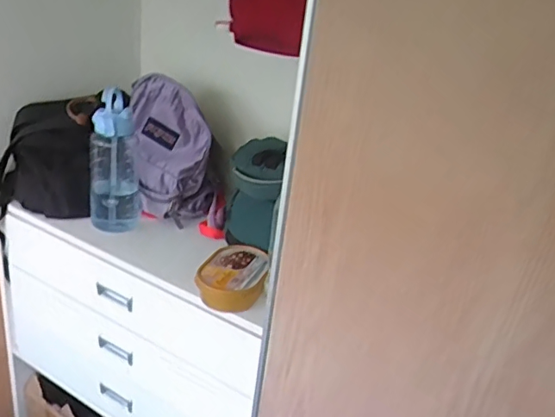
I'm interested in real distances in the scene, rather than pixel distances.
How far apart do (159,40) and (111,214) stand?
1.754 ft

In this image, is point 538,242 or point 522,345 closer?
point 522,345

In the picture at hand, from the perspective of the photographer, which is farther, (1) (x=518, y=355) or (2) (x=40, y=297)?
(2) (x=40, y=297)

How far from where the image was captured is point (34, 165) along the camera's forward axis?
1195mm

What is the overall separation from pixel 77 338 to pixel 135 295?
0.963 feet

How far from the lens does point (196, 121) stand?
4.071 ft

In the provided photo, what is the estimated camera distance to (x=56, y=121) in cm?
118.3

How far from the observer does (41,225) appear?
3.901 feet

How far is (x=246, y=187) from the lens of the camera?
1.082 metres

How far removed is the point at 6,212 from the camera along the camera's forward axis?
4.087ft

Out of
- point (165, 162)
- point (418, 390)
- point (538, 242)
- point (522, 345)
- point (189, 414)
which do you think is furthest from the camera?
point (165, 162)

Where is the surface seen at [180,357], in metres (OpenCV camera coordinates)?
(-0.207, 0.319, 1.073)

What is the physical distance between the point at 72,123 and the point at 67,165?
0.103 metres

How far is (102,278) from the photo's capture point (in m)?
1.135

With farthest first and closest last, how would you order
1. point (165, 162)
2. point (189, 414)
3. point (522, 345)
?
point (165, 162), point (189, 414), point (522, 345)

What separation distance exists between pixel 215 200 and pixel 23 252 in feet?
1.622

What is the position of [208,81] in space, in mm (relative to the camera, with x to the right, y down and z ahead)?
(-182, -338, 1336)

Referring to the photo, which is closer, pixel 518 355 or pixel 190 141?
pixel 518 355

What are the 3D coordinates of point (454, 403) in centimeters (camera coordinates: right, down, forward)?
(25.0, 27.5, 70.9)

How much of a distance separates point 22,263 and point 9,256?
0.046 m

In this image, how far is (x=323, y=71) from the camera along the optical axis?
2.173 feet

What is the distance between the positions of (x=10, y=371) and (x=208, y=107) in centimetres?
95.4

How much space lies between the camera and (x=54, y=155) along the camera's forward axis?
1202mm
